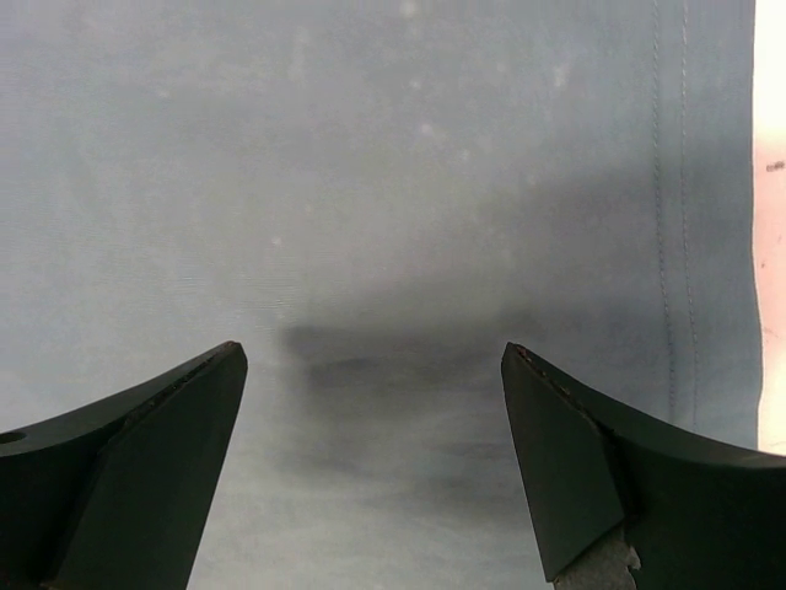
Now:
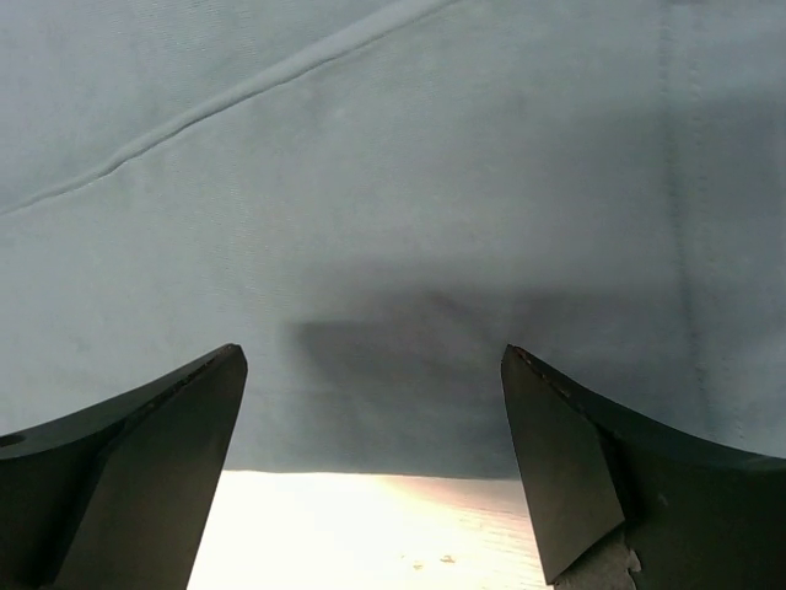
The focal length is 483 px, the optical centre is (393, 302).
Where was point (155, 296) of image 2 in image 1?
hidden
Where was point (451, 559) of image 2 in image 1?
out of view
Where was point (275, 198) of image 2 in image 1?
[252, 395]
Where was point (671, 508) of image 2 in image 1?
on the gripper
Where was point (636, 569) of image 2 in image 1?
on the gripper
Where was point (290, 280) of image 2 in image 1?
[274, 460]
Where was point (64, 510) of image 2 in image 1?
on the gripper
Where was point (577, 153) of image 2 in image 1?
[486, 335]
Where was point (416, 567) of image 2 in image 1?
out of view
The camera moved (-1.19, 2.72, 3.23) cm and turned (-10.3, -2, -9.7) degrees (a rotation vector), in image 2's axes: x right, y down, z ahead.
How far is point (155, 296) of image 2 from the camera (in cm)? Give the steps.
Same point in image 1: hidden, so can't triangulate
Estimated depth: about 19.4 cm
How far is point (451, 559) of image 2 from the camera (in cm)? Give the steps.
Same point in image 1: out of view, so can't triangulate
Estimated depth: about 19.9 cm
